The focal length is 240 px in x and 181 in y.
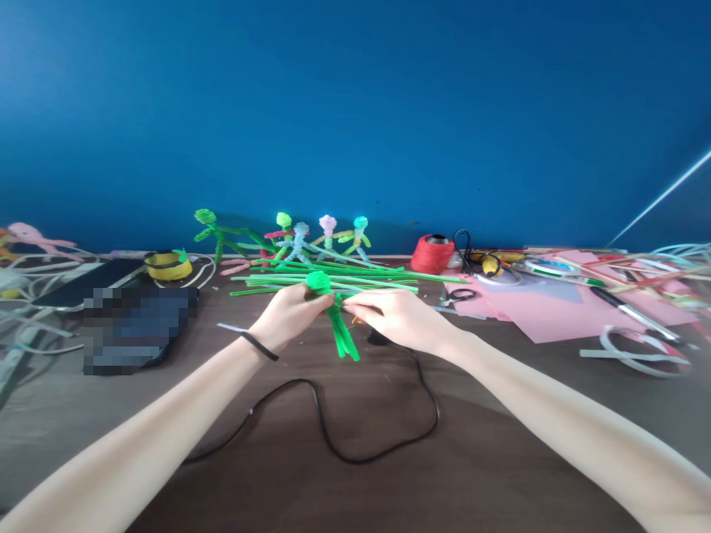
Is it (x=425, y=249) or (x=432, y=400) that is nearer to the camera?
(x=432, y=400)

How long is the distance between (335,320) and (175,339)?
0.729 feet

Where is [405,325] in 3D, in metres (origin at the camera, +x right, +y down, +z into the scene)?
(0.046, 0.073, 0.217)

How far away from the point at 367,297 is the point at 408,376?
0.143 meters

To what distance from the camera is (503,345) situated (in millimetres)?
331

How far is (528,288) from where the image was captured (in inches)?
17.20

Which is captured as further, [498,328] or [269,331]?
[498,328]

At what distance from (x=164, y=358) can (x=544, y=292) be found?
59.7cm

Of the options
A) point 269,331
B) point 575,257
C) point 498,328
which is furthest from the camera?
point 575,257

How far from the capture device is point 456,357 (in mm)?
208

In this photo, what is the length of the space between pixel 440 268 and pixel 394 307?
27.1 centimetres

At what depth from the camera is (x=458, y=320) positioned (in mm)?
365

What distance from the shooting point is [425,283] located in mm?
440

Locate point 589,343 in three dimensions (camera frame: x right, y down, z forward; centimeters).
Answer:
(33.3, 14.6, 33.8)

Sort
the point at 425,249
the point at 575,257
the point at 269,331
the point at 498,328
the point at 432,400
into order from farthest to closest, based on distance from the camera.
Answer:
the point at 575,257 → the point at 425,249 → the point at 498,328 → the point at 432,400 → the point at 269,331

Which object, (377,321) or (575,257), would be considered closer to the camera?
(377,321)

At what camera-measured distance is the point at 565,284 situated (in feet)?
1.478

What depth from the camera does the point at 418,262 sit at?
1.507ft

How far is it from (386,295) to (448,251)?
25.5cm

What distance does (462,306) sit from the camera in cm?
38.9

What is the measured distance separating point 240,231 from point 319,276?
26.4 cm

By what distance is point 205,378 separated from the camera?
0.182 metres

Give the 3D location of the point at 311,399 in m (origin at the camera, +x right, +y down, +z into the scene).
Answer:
(-0.047, 0.188, 0.248)
